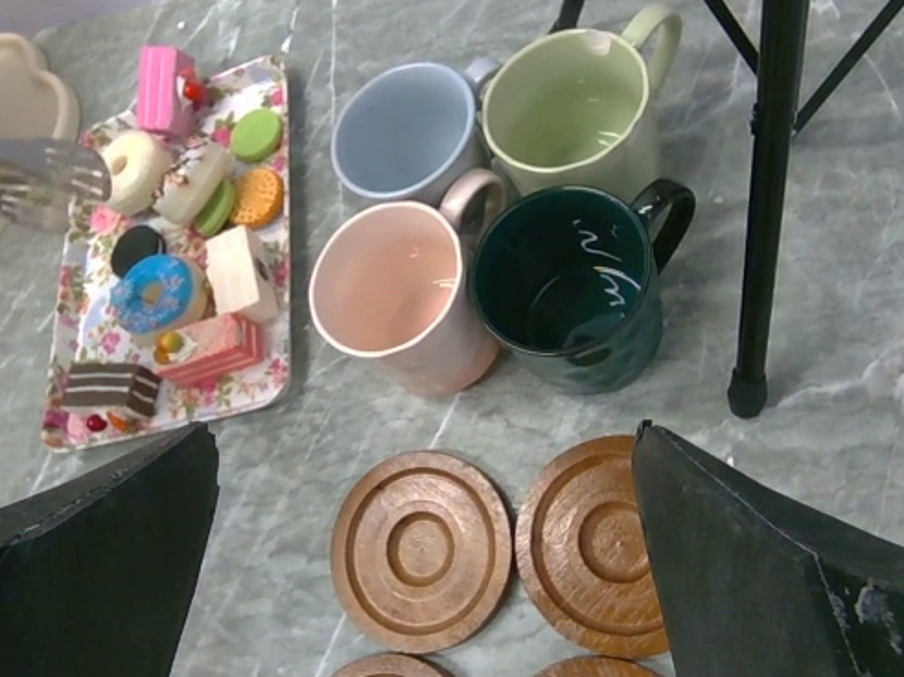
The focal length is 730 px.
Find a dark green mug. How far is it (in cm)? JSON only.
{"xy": [569, 262], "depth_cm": 39.8}
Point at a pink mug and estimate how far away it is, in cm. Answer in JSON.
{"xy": [389, 297], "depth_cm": 42.7}
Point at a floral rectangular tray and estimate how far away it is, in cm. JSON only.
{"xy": [87, 333], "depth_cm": 56.7}
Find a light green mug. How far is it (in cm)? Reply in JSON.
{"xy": [569, 118], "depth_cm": 41.9}
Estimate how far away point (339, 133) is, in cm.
41.1
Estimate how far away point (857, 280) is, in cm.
37.4
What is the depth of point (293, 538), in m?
0.444
